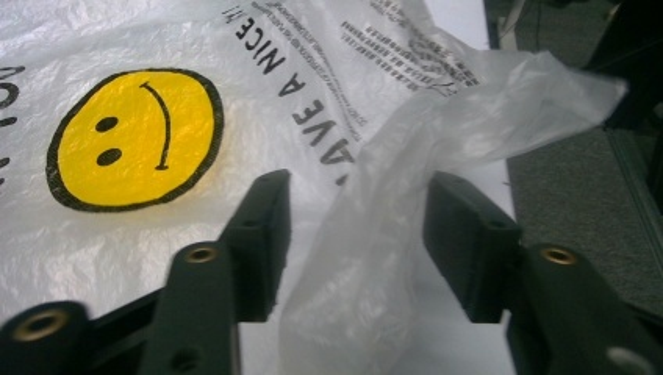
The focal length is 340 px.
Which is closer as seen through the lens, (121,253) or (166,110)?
(121,253)

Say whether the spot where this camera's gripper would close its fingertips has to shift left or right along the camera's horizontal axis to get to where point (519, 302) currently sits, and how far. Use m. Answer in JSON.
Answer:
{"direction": "right", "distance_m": 0.030}

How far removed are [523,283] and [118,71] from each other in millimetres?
247

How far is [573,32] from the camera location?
1.391m

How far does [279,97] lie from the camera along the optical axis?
0.190 m

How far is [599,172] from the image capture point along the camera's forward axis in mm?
1041

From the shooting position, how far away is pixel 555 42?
53.20 inches

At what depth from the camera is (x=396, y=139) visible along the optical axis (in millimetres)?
131

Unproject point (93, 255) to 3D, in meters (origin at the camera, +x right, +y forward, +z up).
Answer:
(-0.097, 0.138, -0.028)

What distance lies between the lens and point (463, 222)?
83 millimetres

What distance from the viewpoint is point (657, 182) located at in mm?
980

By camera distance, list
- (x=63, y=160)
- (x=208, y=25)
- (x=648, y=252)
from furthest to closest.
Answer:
(x=648, y=252)
(x=208, y=25)
(x=63, y=160)

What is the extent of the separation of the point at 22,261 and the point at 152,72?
127 millimetres

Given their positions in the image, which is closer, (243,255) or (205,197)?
(243,255)

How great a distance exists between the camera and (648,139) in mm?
1102

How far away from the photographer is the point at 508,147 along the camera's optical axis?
0.134 metres

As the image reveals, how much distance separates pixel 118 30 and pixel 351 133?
0.673ft

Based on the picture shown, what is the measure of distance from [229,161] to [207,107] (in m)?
0.046

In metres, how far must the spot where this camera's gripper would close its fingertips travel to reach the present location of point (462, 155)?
0.053

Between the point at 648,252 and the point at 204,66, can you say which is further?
the point at 648,252

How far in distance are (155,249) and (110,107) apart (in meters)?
0.106

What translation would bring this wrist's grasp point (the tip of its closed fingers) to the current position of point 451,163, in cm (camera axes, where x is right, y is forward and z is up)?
(4.0, 2.5, 1.6)

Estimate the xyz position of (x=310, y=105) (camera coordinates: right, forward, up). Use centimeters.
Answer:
(-1.1, 18.0, 4.3)

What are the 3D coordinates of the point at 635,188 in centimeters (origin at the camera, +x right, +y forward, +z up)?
(90.9, 100.7, -0.3)

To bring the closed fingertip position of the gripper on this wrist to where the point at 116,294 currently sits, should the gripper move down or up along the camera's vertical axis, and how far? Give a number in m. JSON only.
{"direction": "down", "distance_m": 0.033}

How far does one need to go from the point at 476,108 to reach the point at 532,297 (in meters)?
0.088

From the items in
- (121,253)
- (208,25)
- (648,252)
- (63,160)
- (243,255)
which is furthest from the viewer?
(648,252)
